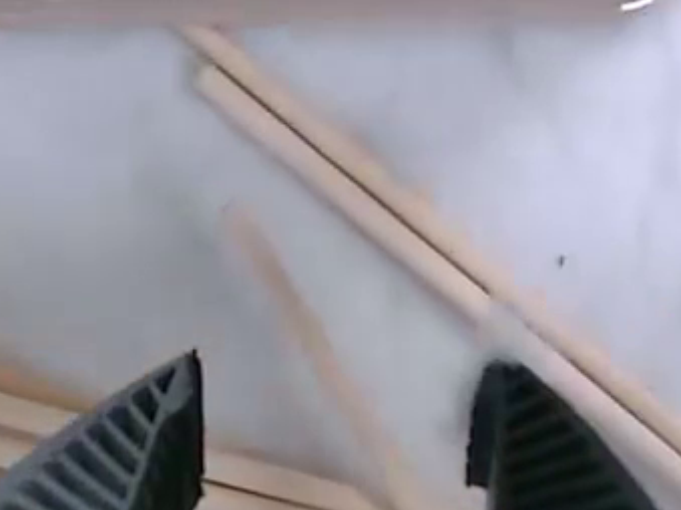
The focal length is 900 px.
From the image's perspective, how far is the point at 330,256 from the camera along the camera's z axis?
0.180 meters

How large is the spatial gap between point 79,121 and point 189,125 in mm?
22

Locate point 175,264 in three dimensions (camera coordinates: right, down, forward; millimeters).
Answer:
(-33, 2, 177)

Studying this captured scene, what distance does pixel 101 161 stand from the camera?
17.5 cm

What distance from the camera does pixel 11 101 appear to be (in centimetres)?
17.3

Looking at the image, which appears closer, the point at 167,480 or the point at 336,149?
the point at 167,480

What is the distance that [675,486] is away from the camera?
188 mm

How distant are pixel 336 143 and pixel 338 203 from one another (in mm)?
12

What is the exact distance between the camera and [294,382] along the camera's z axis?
0.181 m

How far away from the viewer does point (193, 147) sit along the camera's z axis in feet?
0.578

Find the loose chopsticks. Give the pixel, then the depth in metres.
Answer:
(398, 464), 0.183 metres

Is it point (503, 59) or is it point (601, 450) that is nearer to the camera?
point (601, 450)

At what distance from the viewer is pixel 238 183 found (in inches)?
6.98

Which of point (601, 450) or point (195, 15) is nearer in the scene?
point (601, 450)

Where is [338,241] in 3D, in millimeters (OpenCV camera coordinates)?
(0, -3, 180)

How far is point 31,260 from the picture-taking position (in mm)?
175

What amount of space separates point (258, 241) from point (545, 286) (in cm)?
5.7

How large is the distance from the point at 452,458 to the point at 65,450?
9.8 cm
